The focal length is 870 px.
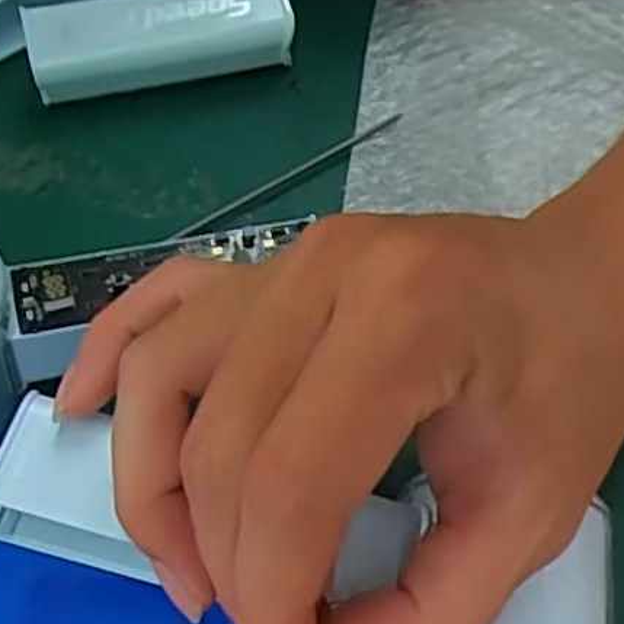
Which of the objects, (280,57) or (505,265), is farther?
(280,57)

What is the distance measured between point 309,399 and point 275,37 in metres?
0.236

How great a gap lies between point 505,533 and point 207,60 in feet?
0.806

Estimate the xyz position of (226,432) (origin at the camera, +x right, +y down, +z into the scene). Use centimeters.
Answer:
(-1.5, 2.2, 15.5)

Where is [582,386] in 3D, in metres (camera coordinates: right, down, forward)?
(0.051, 0.014, 0.161)

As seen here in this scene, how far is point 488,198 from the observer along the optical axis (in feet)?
1.058

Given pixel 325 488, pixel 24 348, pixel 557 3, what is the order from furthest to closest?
1. pixel 557 3
2. pixel 24 348
3. pixel 325 488

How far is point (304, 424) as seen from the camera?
0.144 meters

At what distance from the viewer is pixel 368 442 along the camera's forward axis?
14.2 cm

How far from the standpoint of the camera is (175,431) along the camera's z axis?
0.169 m

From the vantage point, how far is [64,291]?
247mm

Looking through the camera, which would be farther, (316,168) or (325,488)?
(316,168)

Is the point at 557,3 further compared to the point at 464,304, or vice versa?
the point at 557,3

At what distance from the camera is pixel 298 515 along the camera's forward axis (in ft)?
0.465

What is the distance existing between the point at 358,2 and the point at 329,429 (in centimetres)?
30.9

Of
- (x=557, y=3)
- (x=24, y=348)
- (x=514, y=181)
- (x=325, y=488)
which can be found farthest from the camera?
(x=557, y=3)

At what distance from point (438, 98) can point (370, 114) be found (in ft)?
0.098

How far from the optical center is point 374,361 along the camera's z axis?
14.2 centimetres

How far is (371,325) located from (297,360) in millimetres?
19

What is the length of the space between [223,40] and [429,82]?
0.278ft

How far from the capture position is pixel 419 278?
146mm

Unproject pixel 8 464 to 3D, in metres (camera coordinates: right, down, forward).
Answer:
(-0.066, 0.033, 0.192)

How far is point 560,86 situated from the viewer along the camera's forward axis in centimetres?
34.7
